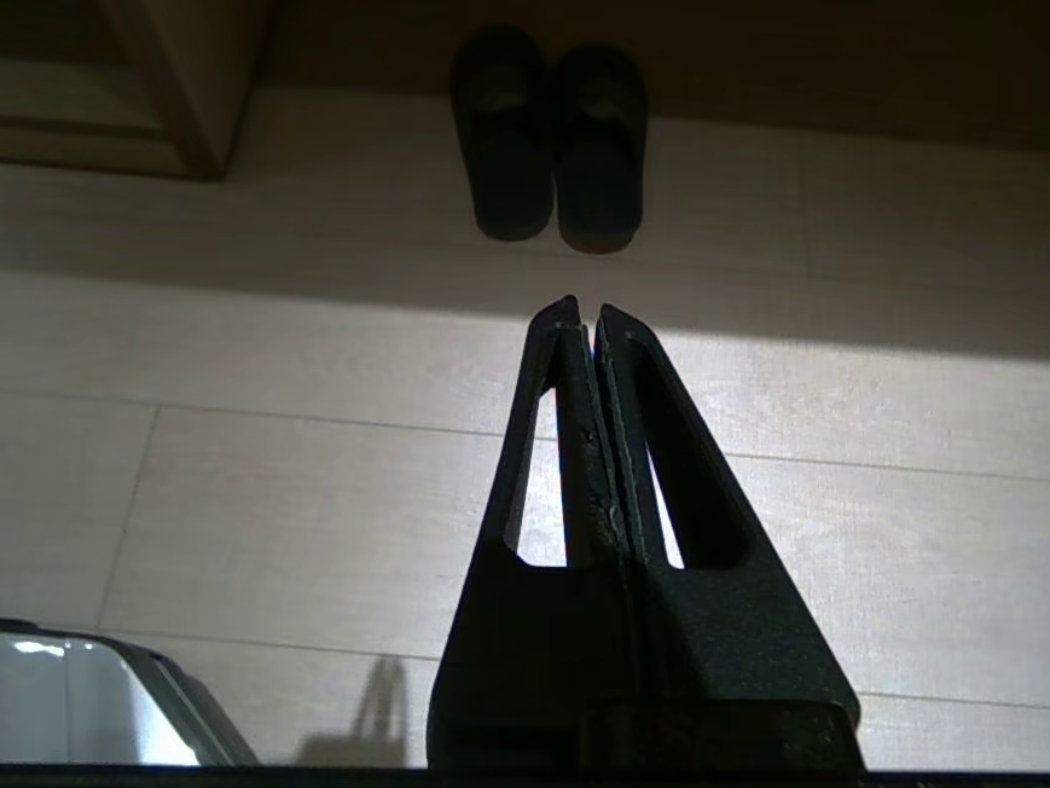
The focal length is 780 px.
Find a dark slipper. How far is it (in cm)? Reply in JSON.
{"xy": [497, 64], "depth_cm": 81.6}
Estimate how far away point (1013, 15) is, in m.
0.930
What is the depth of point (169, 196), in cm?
78.9
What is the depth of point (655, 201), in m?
0.807
